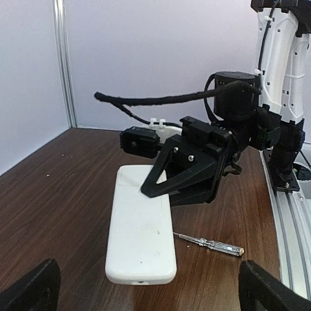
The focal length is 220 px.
Please tell me the depth of the remote control at (141, 236) as seen from the camera.
Answer:
167 mm
Teleop here, how wide is the remote control at (141, 236) so I can set the jaws?
Answer:
52 mm
Judging from the image, how far is the screwdriver at (209, 244) from the remote control at (141, 236)?
Answer:
199 mm
